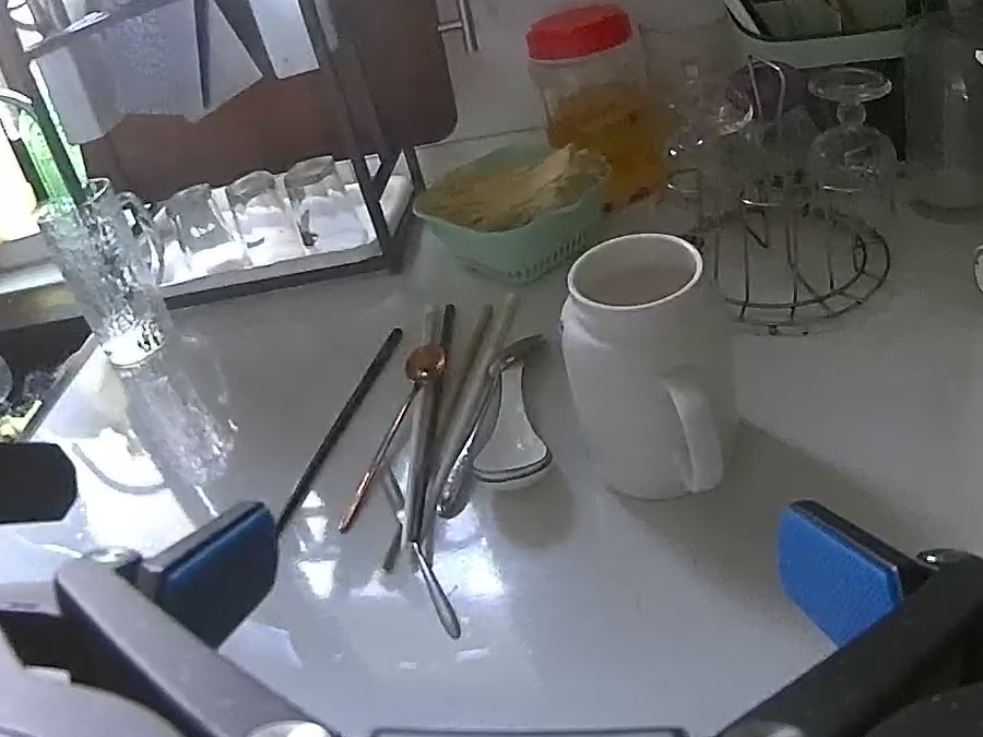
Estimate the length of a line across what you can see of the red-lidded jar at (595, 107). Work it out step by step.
True span ~ 9.7 cm
Endpoints: (545, 121), (649, 93)
Span in pixels = sqrt((649 - 545)**2 + (121 - 93)**2) = 108 px
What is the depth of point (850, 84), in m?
0.52
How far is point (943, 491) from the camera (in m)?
0.39
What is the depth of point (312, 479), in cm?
51.0
